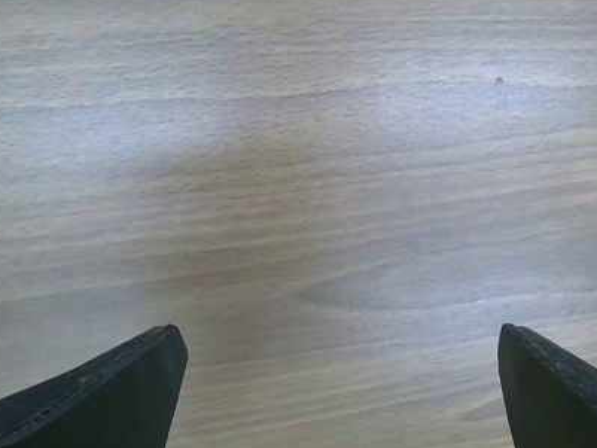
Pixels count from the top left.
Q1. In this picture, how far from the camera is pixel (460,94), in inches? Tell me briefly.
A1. About 9.4 inches.

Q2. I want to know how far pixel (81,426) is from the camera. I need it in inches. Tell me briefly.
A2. It's roughly 3.9 inches from the lens.

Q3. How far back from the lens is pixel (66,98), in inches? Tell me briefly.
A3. Roughly 8.7 inches.

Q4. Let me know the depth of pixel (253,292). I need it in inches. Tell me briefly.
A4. About 9.3 inches from the camera.

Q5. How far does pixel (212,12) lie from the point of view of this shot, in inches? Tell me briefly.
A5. 8.8 inches from the camera.

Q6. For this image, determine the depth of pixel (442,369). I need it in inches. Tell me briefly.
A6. Looks like 9.9 inches.

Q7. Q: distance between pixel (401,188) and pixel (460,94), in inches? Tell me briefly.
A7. Roughly 1.8 inches in a straight line.

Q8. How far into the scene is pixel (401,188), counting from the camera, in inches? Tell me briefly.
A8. Estimated at 9.5 inches.

